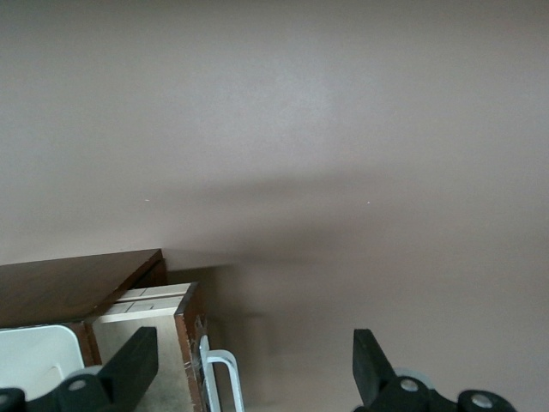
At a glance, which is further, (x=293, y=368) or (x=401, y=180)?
(x=293, y=368)

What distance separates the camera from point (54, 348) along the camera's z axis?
314 millimetres

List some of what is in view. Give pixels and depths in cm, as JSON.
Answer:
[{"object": "white bar handle", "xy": [237, 384], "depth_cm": 39.0}]

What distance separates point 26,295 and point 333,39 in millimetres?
497

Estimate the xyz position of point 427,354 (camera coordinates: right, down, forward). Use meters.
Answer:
(0.253, 0.241, 0.555)

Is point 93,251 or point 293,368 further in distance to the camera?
point 293,368

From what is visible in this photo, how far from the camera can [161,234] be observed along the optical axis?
0.510 meters

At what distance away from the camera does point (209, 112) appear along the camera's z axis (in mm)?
465

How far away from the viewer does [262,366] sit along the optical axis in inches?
22.24

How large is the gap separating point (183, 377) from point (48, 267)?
28.4 cm

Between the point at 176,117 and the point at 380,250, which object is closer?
the point at 176,117

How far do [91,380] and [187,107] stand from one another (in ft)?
1.365

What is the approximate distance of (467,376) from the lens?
0.564 metres

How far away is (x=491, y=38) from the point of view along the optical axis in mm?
438

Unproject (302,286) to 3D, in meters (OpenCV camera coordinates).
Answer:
(0.040, 0.119, 0.527)

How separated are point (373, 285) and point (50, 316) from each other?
1.399 feet

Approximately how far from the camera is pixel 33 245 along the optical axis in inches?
20.39

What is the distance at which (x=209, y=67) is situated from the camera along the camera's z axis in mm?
451
